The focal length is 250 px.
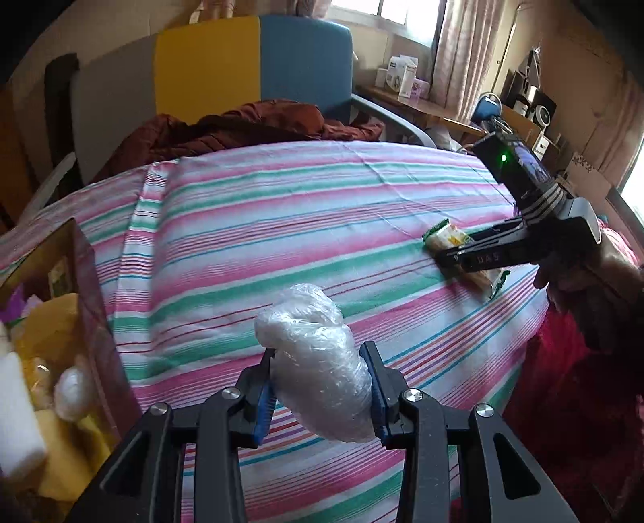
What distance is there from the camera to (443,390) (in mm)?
163

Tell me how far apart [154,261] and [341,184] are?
0.258 m

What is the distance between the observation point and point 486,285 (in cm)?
22.9

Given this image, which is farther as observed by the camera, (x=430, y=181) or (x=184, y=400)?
(x=430, y=181)

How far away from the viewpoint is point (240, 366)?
0.159 m

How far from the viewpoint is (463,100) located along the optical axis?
0.990 m

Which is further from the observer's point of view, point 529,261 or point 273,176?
point 273,176

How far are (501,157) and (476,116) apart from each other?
73.43 inches

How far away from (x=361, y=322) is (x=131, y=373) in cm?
19.3

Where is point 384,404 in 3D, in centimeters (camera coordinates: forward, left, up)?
(7.2, -2.1, -4.1)

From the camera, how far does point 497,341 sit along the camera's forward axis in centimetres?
19.6

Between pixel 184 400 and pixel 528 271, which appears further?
pixel 528 271

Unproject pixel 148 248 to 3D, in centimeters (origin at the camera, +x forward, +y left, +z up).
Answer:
(22.4, 19.0, 3.7)

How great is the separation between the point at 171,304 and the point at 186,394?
0.078 metres

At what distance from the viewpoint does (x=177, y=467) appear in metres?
0.050

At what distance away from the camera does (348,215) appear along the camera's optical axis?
28.2 cm

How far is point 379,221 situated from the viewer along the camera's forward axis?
0.934 feet

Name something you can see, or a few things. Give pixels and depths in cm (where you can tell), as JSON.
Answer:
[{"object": "chair", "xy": [250, 68]}, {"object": "rust-brown garment", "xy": [250, 128], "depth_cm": 42.4}, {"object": "open box", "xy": [86, 290]}, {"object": "striped tablecloth", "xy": [281, 225], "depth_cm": 25.5}, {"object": "bright window", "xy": [382, 12]}]
